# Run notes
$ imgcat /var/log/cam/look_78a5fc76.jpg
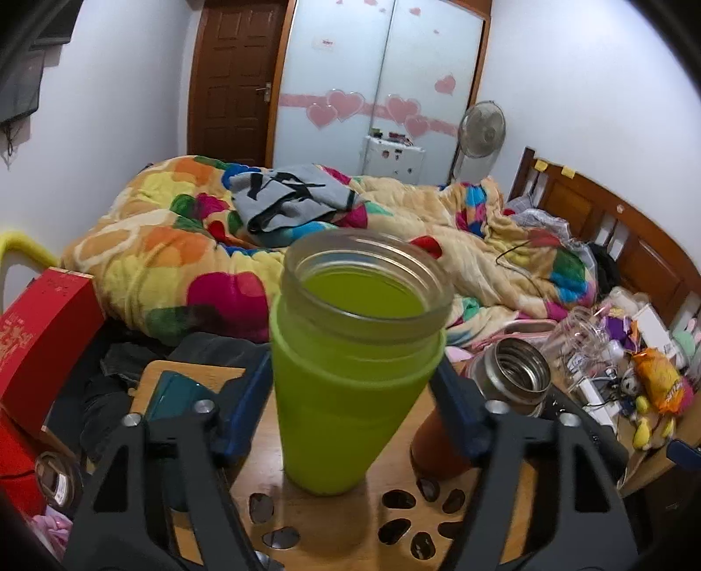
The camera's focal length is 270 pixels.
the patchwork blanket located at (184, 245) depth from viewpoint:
0.391 m
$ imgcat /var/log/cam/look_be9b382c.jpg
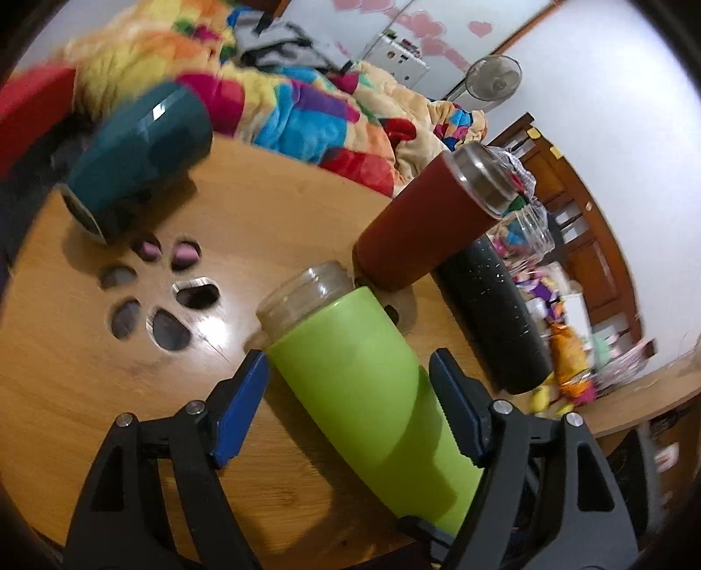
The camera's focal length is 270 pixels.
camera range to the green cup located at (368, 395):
0.108 m
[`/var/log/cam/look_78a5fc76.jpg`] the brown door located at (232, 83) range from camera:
1.799 m
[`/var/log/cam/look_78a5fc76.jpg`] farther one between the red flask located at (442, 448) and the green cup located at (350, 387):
The red flask
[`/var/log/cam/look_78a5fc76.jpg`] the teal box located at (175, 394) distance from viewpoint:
0.133 m
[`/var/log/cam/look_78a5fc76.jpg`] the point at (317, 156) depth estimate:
1.889 m
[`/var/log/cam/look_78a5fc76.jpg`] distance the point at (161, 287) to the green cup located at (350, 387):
0.404 m
